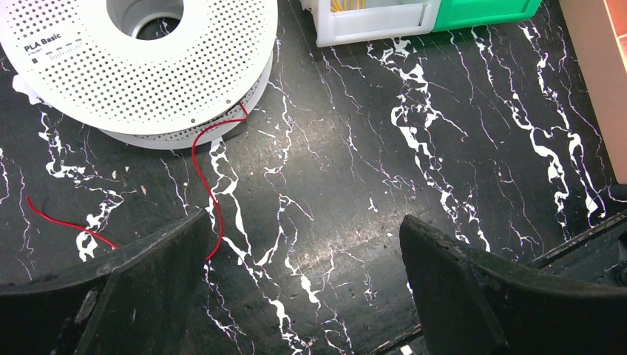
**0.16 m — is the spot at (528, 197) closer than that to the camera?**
No

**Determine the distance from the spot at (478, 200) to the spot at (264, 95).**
0.25 m

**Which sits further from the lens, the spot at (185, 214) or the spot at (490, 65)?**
The spot at (490, 65)

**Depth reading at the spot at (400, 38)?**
0.34 m

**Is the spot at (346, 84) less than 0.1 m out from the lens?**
No

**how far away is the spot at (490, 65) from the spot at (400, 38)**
0.11 m

